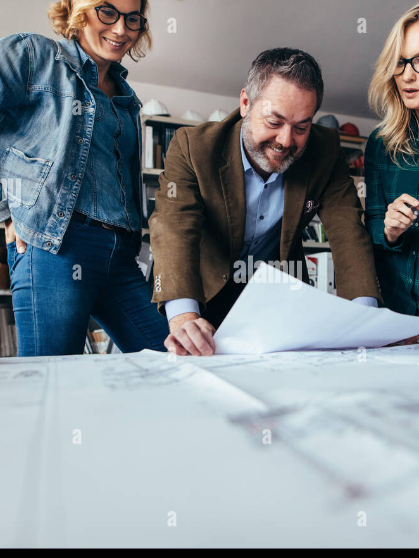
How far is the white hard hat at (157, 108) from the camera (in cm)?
348.8
